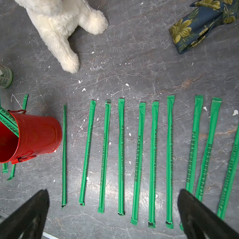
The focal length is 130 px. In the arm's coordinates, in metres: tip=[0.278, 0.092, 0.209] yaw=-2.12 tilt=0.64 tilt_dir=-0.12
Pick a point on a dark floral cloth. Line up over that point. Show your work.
Dark floral cloth: pixel (200, 27)
Going straight down, the gripper lands at: (143, 155)
Gap right in the image ≈ 0.109 m
Gap up in the image ≈ 0.225 m
Image right, in the arm's axes = (cos(yaw), sin(yaw)) = (cos(-2.12), sin(-2.12)) = (-0.522, -0.853)
Image up, in the arm's axes = (-sin(yaw), cos(yaw)) = (0.853, -0.522)
Move = gap right * image right + gap up * image up = 0.109 * (-0.522, -0.853) + 0.225 * (0.853, -0.522) = (0.135, -0.210) m
New position = tip + move = (0.278, 0.092) + (0.135, -0.210) = (0.413, -0.118) m
Length of the move = sqrt(0.135^2 + (-0.210)^2) = 0.250 m
Lined up to begin with (within 0.02 m)? 0.250 >= 0.02, so no
